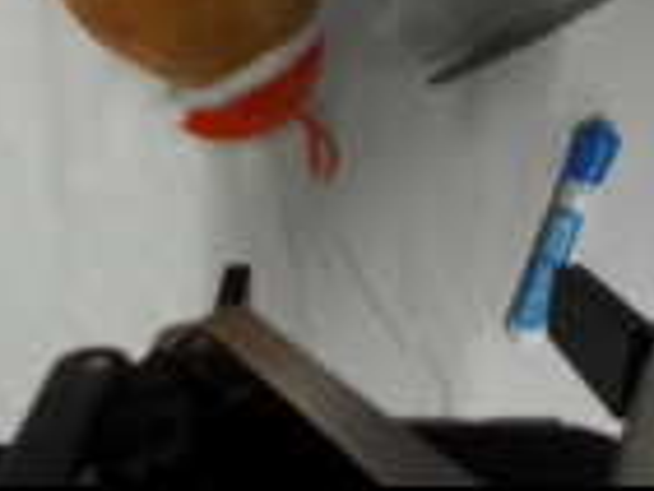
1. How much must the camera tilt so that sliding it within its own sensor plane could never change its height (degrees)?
24°.
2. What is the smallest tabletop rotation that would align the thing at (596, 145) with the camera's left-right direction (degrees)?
78°.
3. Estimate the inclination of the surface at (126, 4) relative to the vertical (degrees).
73°.
